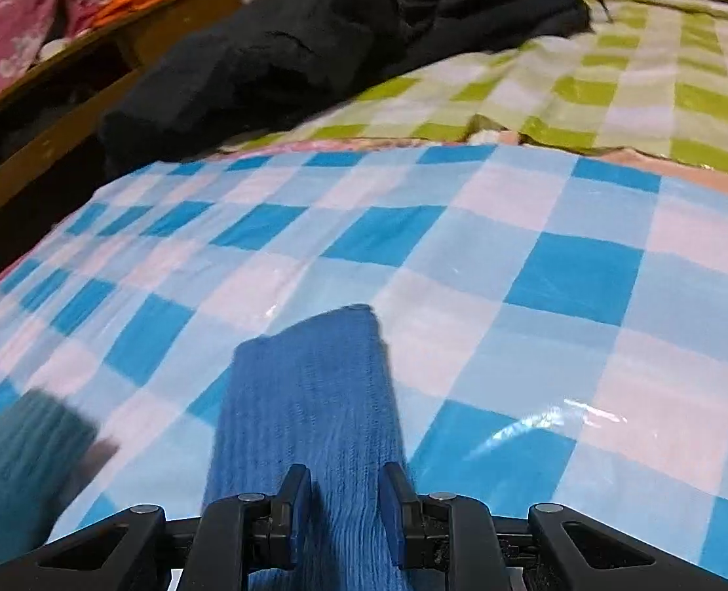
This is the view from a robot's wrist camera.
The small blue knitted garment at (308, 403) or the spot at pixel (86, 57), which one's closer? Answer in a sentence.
Weighing the spot at pixel (86, 57) against the small blue knitted garment at (308, 403) for camera distance, the nearer is the small blue knitted garment at (308, 403).
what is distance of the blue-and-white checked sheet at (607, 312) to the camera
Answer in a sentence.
Seen from the camera, the blue-and-white checked sheet at (607, 312) lies at a depth of 7.5 in.
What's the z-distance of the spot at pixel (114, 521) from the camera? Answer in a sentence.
Seen from the camera, the spot at pixel (114, 521) lies at a depth of 2.8 in.
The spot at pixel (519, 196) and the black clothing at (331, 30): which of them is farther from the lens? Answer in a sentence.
When the spot at pixel (519, 196) and the black clothing at (331, 30) are compared by camera distance, the farther is the black clothing at (331, 30).
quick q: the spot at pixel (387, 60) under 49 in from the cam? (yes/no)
Yes
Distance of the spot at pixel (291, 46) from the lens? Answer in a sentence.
The spot at pixel (291, 46) appears at a camera distance of 17.2 in.
